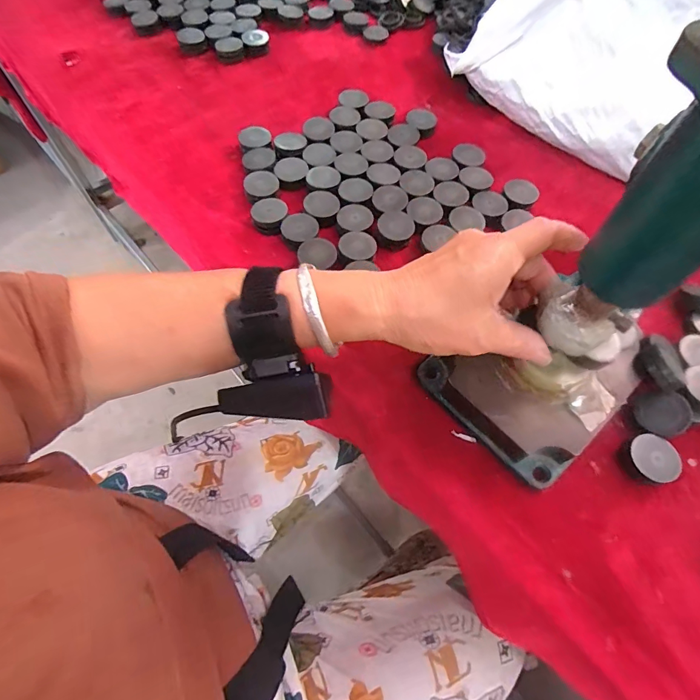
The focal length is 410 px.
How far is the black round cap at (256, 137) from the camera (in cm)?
41.6
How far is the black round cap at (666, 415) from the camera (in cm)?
29.5
